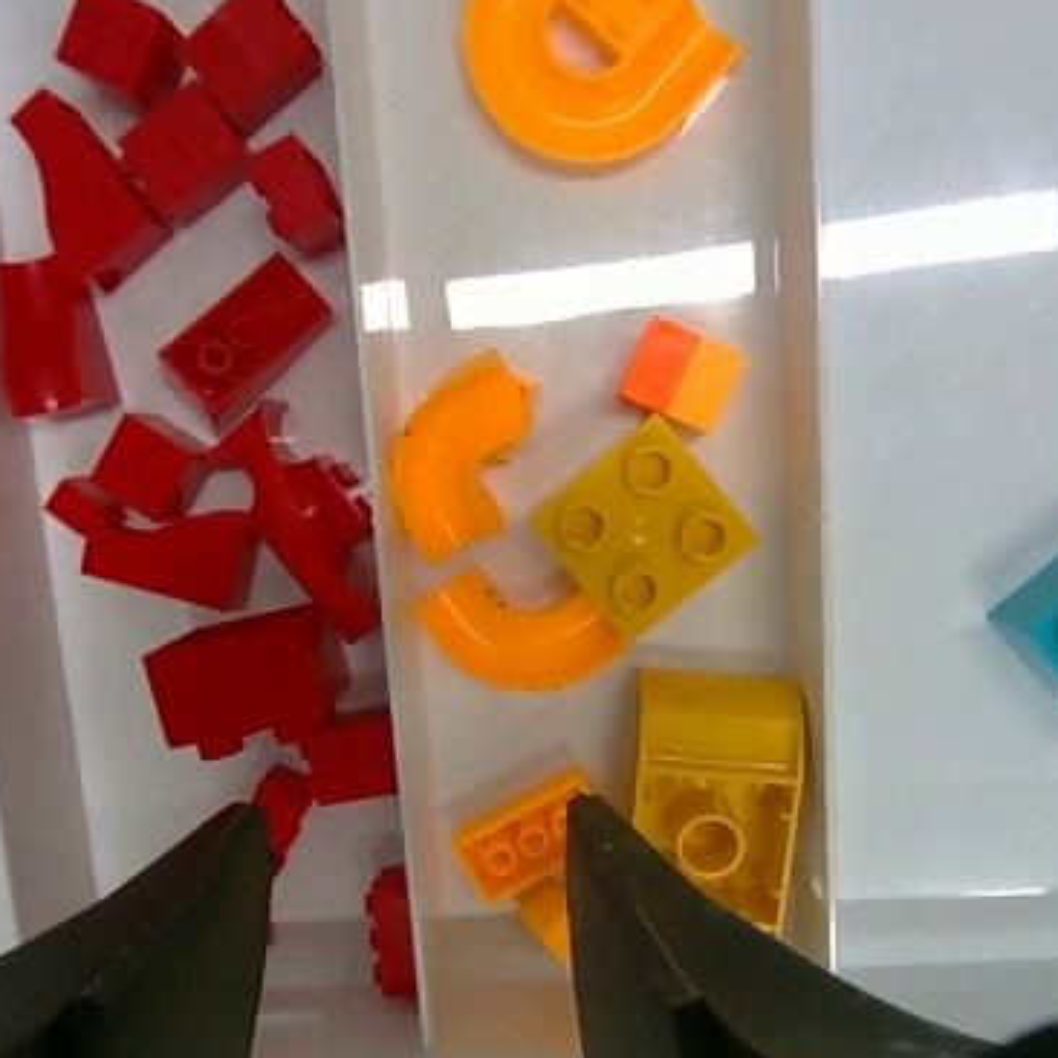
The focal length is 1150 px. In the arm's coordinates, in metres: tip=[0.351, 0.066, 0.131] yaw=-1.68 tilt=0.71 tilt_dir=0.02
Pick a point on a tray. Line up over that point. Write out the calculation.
Tray: pixel (1030, 409)
Spot straight below the gripper: (483, 691)
Gap right in the picture ≈ 0.108 m
Gap up in the picture ≈ 0.057 m
Picture right, in the arm's axes = (cos(yaw), sin(yaw)) = (cos(-1.68), sin(-1.68)) = (-0.109, -0.994)
Picture up, in the arm's axes = (-sin(yaw), cos(yaw)) = (0.994, -0.109)
Move = gap right × picture right + gap up × picture up = 0.108 × (-0.109, -0.994) + 0.057 × (0.994, -0.109) = (0.045, -0.114) m
Goal = tip + move = (0.351, 0.066) + (0.045, -0.114) = (0.396, -0.048) m
Length of the move = √(0.045² + (-0.114)²) = 0.123 m
Lined up already (within 0.02 m)? 0.123 ≥ 0.02, so no
